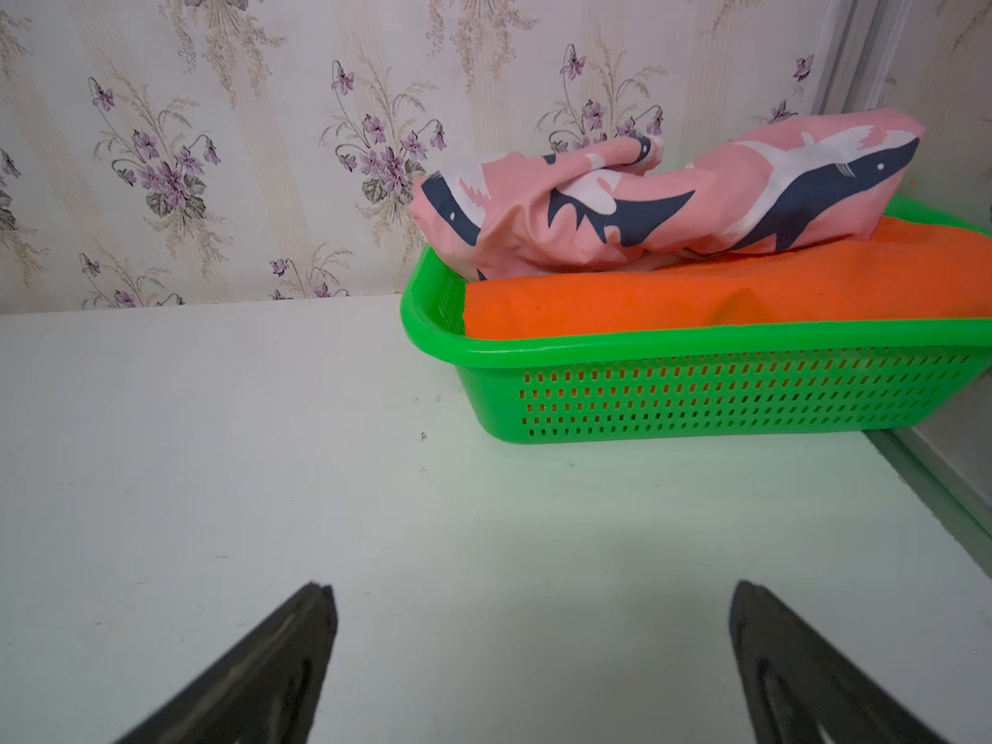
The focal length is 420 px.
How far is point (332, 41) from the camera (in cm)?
38.0
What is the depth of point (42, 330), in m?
0.44
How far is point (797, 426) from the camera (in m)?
0.26
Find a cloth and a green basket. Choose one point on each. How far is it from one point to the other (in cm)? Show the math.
Cloth: pixel (800, 184), depth ≈ 26.0 cm
Green basket: pixel (870, 373), depth ≈ 22.6 cm
Offset across the image ≈ 11.1 cm
Depth offset = 26.0 − 22.6 = 3.4 cm
Straight-line distance = √(offset across the image² + depth offset²) = √(11.1² + 3.4²) = 11.6 cm
